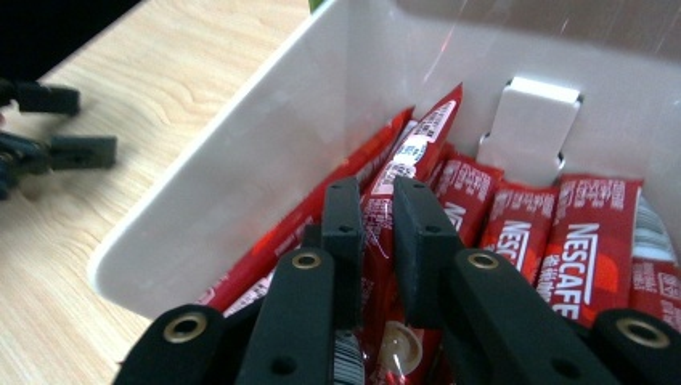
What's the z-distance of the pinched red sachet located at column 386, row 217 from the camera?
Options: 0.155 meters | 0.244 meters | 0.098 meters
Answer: 0.098 meters
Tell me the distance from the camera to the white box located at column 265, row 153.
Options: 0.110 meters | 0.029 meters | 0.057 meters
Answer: 0.110 meters
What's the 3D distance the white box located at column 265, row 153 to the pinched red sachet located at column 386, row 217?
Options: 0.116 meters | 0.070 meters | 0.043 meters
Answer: 0.043 meters
